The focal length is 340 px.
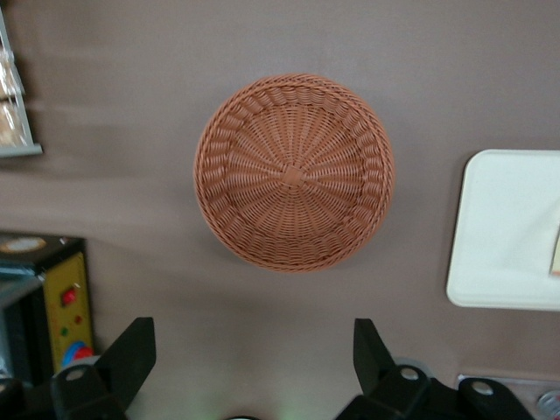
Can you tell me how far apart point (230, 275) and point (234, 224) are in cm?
10.7

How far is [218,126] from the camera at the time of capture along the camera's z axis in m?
0.488

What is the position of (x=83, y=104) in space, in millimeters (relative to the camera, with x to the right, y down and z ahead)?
(-320, -177, 543)

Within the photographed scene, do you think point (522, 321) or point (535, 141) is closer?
point (535, 141)

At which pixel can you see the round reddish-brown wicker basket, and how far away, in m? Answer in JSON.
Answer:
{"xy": [294, 171], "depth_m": 0.535}

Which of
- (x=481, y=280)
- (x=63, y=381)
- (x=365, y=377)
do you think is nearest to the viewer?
(x=63, y=381)

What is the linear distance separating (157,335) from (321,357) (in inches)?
12.39

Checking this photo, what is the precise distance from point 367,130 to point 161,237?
0.385 metres

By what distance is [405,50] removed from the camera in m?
0.493

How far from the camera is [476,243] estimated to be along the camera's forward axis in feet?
1.835

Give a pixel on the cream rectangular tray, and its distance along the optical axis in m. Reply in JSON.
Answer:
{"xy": [507, 229], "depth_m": 0.550}

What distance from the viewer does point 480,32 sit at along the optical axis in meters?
0.481

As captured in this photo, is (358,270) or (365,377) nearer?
(365,377)

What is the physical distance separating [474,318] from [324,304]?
0.267 m

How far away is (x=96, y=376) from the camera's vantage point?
0.343ft

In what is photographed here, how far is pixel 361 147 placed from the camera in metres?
0.510

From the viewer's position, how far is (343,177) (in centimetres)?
53.2

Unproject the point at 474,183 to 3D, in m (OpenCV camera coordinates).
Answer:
(0.304, -0.049, 0.534)

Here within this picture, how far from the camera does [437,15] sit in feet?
1.572
